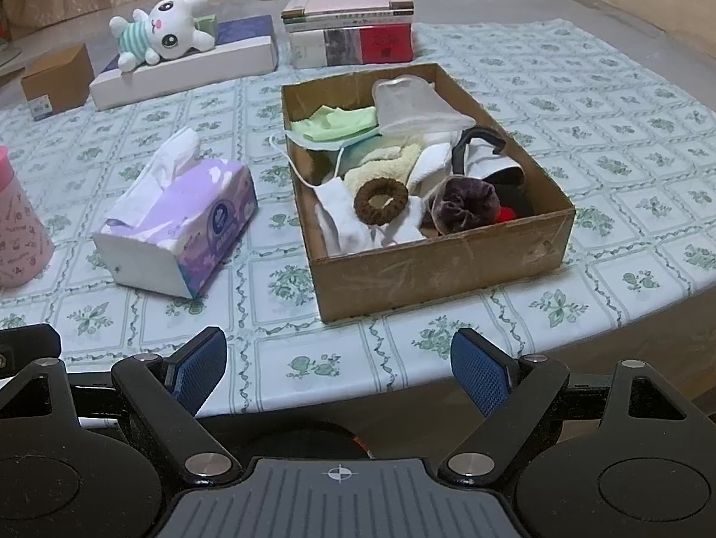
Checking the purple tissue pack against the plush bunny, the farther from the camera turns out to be the plush bunny.
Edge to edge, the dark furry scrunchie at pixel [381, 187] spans 0.044 m.
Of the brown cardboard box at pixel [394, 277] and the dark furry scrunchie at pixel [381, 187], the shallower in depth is the brown cardboard box.
